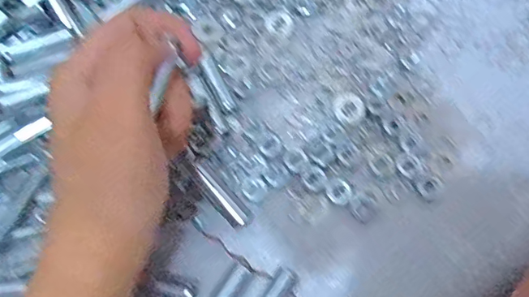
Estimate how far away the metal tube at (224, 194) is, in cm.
25.3
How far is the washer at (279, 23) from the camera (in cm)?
30.3
